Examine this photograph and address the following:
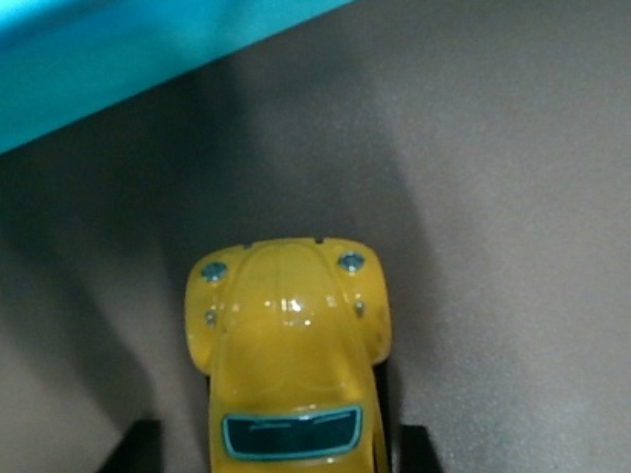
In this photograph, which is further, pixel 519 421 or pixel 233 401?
pixel 519 421

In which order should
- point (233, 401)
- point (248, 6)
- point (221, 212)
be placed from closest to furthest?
point (248, 6) < point (233, 401) < point (221, 212)

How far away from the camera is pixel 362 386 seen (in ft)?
0.431

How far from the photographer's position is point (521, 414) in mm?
160

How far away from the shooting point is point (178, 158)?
0.489ft

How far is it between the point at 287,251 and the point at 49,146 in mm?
66

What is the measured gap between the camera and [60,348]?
0.157 meters

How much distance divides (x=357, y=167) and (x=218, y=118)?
36 millimetres

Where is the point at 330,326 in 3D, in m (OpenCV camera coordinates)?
(0.003, 0.020, 0.131)

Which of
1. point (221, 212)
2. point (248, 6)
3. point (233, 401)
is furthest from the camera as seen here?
point (221, 212)

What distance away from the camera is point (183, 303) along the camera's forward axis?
0.156 meters

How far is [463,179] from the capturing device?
149 millimetres

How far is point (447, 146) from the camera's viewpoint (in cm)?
14.7

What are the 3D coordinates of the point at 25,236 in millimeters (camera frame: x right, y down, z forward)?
(-75, 0, 153)

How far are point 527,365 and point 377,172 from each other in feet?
0.215

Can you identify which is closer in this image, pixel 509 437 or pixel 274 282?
pixel 274 282

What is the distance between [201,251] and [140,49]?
0.062 metres

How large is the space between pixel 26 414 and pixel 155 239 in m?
0.061

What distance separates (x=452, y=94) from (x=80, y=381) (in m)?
0.123

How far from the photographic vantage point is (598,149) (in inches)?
5.79

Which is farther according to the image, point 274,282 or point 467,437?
point 467,437

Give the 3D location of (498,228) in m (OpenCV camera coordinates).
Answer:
(0.047, -0.002, 0.151)

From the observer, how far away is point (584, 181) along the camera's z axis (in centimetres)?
14.9
